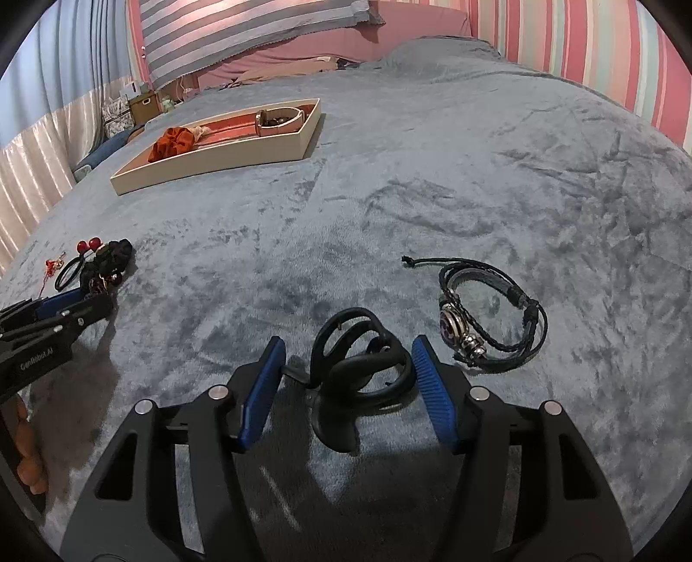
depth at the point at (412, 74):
784 millimeters.
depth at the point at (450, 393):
74 millimeters.
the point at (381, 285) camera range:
157 millimeters.
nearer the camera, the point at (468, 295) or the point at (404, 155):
The point at (468, 295).
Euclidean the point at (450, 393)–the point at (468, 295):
88 millimeters.
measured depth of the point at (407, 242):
176 millimeters.
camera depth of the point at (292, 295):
156 millimeters.
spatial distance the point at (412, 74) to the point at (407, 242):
985 millimeters.
